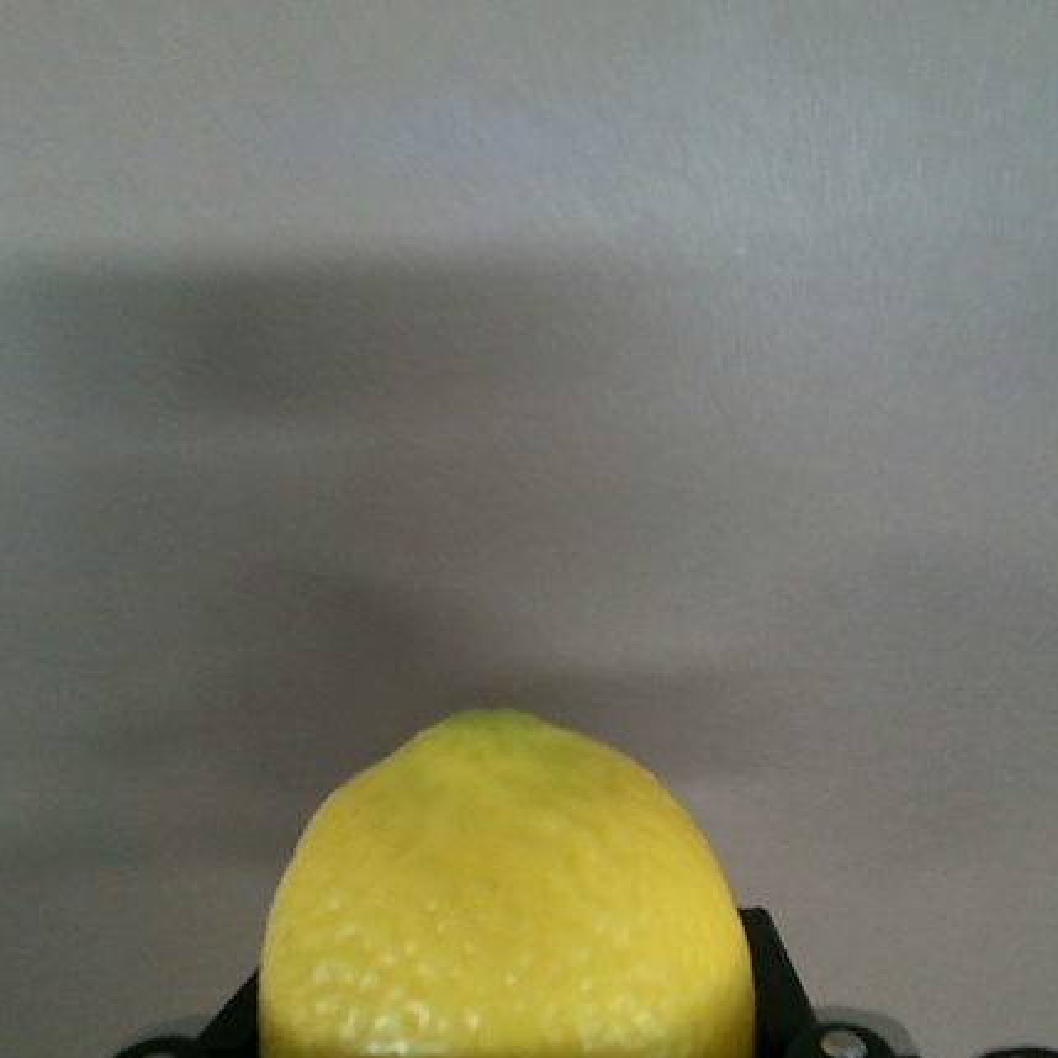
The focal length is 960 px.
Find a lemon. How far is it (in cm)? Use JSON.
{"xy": [506, 972], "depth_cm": 10.0}
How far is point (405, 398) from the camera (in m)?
0.209
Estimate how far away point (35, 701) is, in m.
0.227
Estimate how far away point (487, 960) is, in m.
0.100
